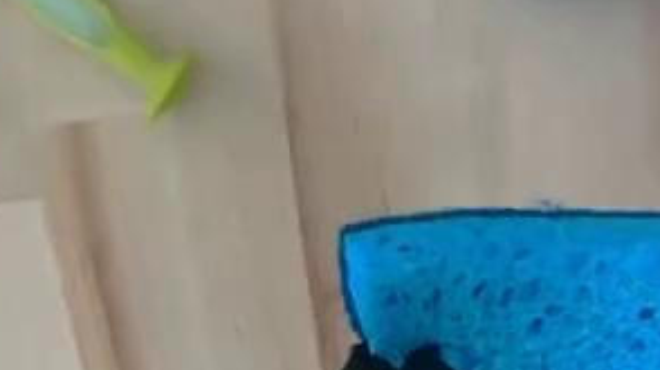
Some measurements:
Prompt: Depth to pixel 257,57, please.
[A] 25.7 centimeters
[B] 16.3 centimeters
Response: A

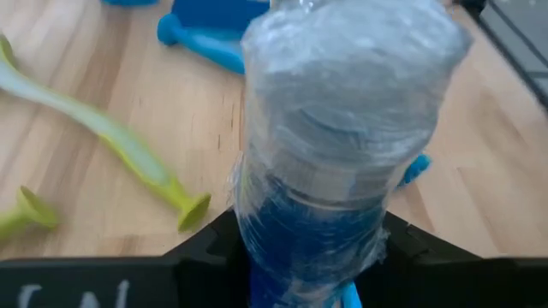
Prompt: Depth to pixel 506,83, please.
[A] 32.4 centimeters
[B] 46.0 centimeters
Response: A

